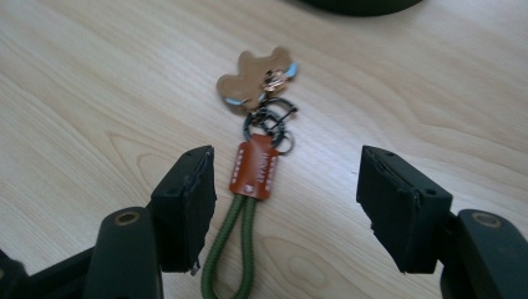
<question>In the image, going from the tan leather charm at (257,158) to the keychain, is the direction up or down?</question>
<answer>up</answer>
<question>Is the tan leather charm narrow enough for the fingers, given they open to 2in?</question>
<answer>Yes</answer>
